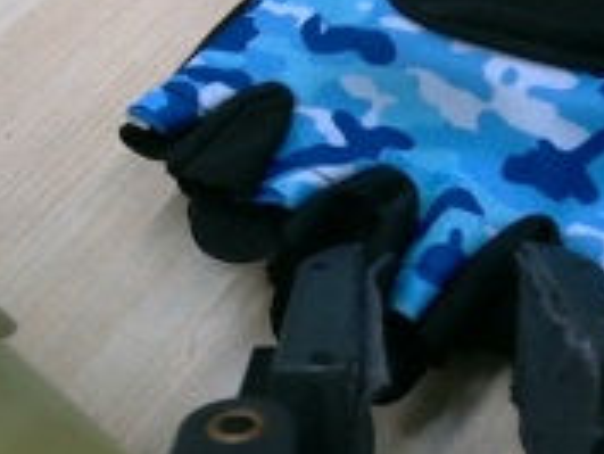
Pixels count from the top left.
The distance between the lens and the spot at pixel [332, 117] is 11.8 centimetres.
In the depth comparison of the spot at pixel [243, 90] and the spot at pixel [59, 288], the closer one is the spot at pixel [243, 90].
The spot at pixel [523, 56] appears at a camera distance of 12.2 centimetres.
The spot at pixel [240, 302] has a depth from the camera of 13.1 centimetres.
